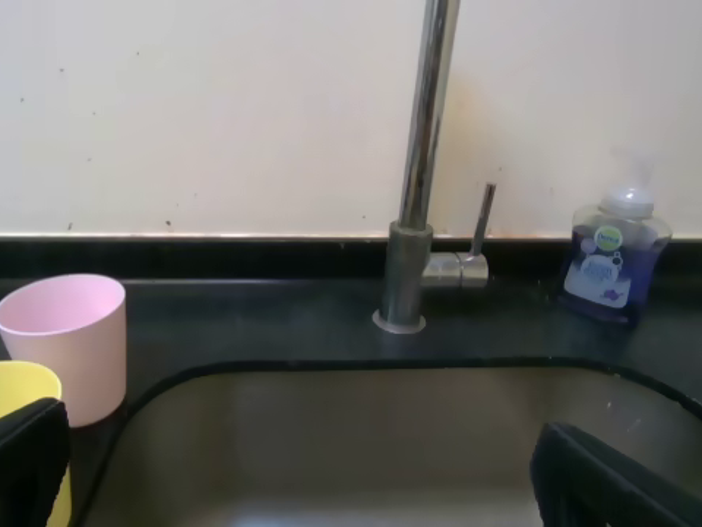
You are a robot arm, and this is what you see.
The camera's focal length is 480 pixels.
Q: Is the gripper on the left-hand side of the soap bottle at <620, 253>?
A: Yes.
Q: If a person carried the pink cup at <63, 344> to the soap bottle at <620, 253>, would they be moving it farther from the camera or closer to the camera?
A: Farther.
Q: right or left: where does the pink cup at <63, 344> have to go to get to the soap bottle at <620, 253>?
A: Right.
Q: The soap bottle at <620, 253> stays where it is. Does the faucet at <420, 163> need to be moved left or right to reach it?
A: Right.
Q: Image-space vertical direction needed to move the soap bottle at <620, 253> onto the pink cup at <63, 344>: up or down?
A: Down.
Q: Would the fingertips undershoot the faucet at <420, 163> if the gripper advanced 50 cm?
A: No.
